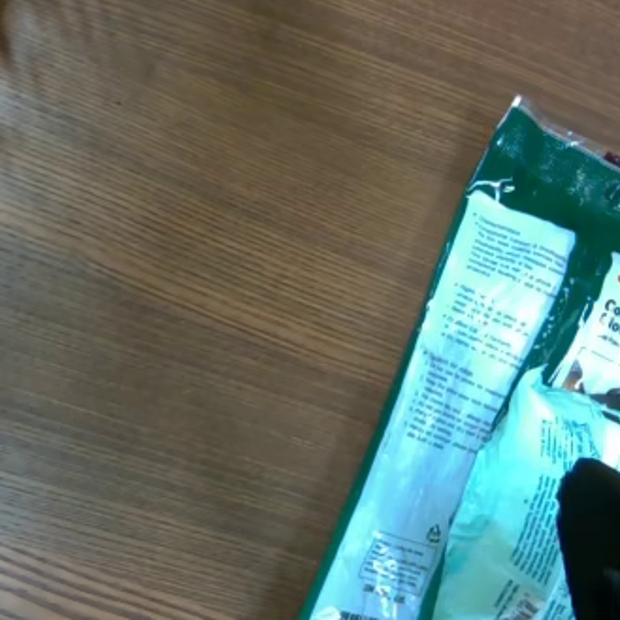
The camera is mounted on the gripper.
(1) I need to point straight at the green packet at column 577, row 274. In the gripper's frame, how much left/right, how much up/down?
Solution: 154 mm to the right, 47 mm down
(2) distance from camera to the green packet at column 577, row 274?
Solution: 278 mm
